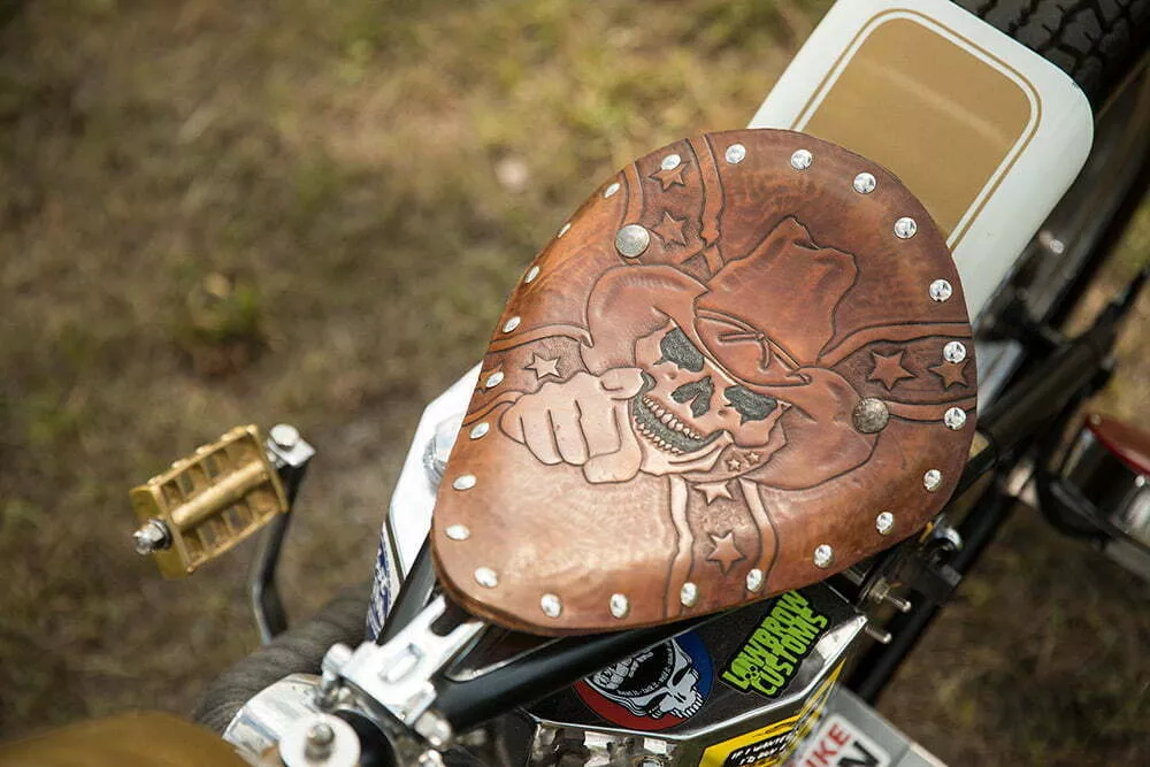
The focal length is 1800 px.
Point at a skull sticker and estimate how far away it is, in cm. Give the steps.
Pixel: (652, 685)
Edge pixels: (588, 705), (711, 667)
Size in the image = sqrt((711 - 588)**2 + (705 - 667)**2) = 129 px
True size ~ 7.2 cm
Distance = focal length * true size / size in the image = 1800 * 7.2 / 129 = 100.5 cm
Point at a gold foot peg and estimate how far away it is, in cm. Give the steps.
Pixel: (207, 503)
Edge pixels: (139, 553), (267, 458)
Size in the image = sqrt((267 - 139)**2 + (553 - 458)**2) = 159 px
True size ~ 9.8 cm
Distance = focal length * true size / size in the image = 1800 * 9.8 / 159 = 110.9 cm
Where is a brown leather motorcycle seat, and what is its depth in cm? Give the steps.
Pixel: (708, 392)
Edge pixels: (451, 595), (929, 217)
Size in the image = sqrt((929 - 451)**2 + (595 - 217)**2) = 609 px
True size ~ 32.3 cm
Distance = focal length * true size / size in the image = 1800 * 32.3 / 609 = 95.5 cm
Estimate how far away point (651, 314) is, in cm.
96.7
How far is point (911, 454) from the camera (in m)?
0.951
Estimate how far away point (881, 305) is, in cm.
97.3
